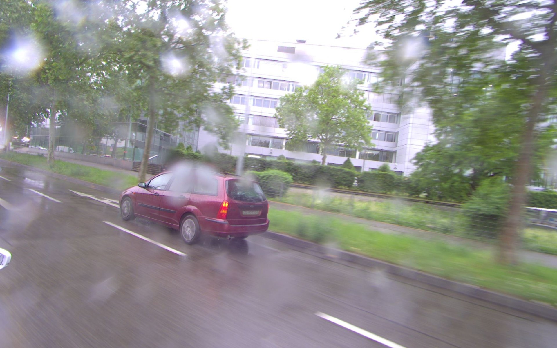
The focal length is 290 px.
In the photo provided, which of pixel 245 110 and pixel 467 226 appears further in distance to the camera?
pixel 467 226

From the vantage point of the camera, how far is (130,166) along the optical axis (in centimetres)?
3411

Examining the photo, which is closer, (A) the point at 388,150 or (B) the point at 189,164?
(B) the point at 189,164

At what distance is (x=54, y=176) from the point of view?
55.8ft

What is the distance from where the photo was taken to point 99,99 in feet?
73.0

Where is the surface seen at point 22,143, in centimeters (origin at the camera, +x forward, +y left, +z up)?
(6982, 6280, 906)

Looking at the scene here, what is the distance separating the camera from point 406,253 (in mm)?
7244

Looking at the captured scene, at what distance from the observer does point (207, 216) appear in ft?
18.5

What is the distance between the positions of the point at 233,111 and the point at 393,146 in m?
49.5

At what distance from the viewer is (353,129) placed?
1190 inches

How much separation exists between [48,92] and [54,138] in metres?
3.71

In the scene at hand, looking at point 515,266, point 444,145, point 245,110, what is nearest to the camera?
point 515,266

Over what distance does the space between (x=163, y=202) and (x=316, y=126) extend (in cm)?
2965

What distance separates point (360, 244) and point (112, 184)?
1293 cm

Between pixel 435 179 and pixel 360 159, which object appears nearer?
pixel 435 179

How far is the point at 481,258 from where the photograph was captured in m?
6.99

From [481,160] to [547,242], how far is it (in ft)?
18.7

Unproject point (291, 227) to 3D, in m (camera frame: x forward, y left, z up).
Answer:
(8.28, -0.33, -1.27)

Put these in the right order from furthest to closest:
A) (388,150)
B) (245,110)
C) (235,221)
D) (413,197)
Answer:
(388,150), (413,197), (245,110), (235,221)

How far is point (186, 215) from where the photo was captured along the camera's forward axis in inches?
232

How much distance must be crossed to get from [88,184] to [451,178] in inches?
848

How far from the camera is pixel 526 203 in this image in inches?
255

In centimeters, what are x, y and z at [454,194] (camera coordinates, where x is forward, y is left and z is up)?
(2222, -1358, -93)
